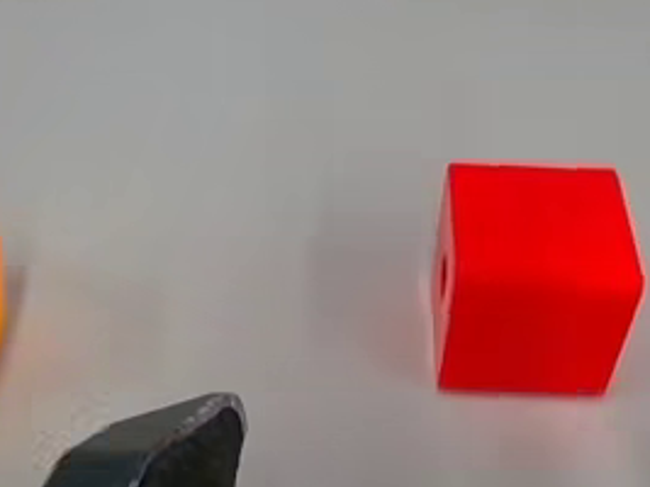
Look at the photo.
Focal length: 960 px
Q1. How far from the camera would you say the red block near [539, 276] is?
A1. Approximately 14.6 cm.

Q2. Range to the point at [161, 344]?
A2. Approximately 17.3 cm.

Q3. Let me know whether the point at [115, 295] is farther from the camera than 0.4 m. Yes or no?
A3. No.

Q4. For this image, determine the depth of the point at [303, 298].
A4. Approximately 18.4 cm.

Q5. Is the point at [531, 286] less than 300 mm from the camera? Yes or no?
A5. Yes.

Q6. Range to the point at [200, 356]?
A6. Approximately 17.2 cm.

